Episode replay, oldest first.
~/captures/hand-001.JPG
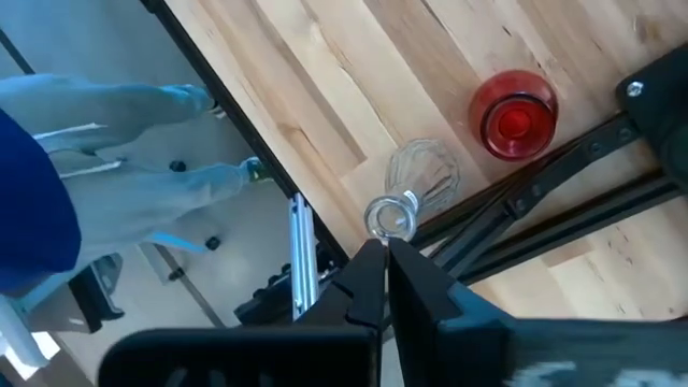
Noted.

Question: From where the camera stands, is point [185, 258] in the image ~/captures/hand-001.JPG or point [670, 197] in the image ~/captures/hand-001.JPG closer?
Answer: point [670, 197] in the image ~/captures/hand-001.JPG

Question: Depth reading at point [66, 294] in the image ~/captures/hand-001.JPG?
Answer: around 118.5 centimetres

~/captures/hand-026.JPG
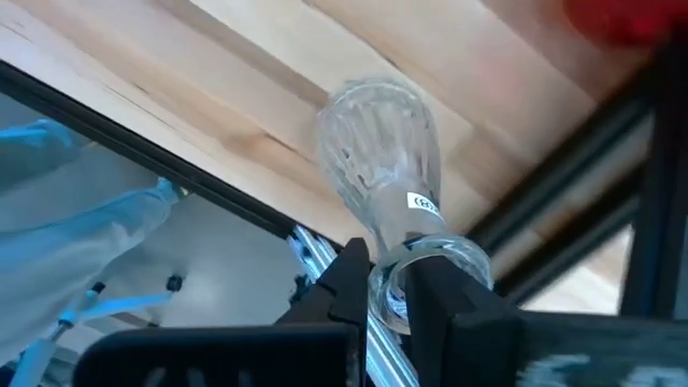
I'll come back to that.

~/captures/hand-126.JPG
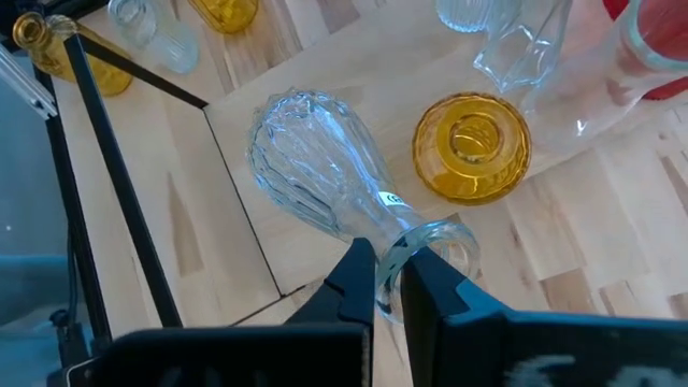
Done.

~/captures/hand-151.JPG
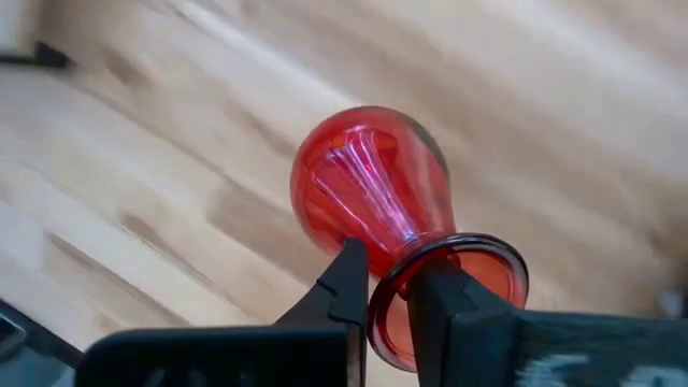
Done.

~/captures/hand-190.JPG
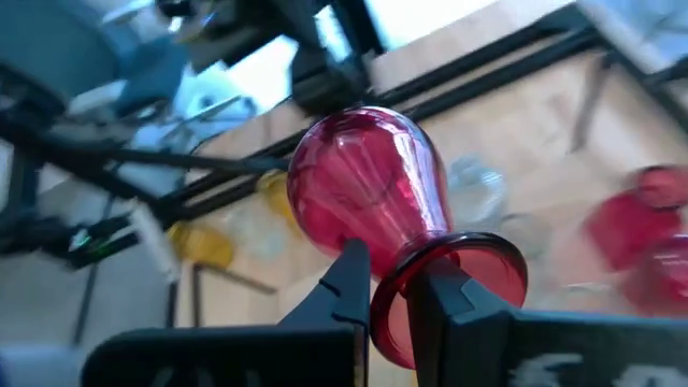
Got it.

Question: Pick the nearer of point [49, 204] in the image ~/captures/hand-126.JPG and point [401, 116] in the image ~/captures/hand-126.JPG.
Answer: point [401, 116] in the image ~/captures/hand-126.JPG

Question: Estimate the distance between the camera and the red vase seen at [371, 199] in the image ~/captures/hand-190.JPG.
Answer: around 11.3 centimetres

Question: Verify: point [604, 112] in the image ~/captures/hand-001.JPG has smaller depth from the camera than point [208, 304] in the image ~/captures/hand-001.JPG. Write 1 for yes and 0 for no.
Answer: 1

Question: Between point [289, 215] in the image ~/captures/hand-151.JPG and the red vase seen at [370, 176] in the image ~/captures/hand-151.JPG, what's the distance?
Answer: around 14.3 centimetres

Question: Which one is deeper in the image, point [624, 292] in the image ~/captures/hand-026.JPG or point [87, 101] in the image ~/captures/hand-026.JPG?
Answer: point [87, 101] in the image ~/captures/hand-026.JPG

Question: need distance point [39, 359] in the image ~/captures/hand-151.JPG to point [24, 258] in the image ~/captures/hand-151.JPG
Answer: around 9.2 centimetres

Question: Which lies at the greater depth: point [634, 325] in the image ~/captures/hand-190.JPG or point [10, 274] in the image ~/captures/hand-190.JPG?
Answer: point [10, 274] in the image ~/captures/hand-190.JPG

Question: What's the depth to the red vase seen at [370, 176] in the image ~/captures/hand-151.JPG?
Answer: around 11.6 centimetres

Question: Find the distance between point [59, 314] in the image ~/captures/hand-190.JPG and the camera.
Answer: around 196.8 centimetres

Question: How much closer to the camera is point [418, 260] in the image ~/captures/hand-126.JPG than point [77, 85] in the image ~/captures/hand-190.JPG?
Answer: 152.2 centimetres

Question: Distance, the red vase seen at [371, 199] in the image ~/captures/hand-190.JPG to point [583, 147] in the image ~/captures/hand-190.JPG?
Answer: around 42.6 centimetres

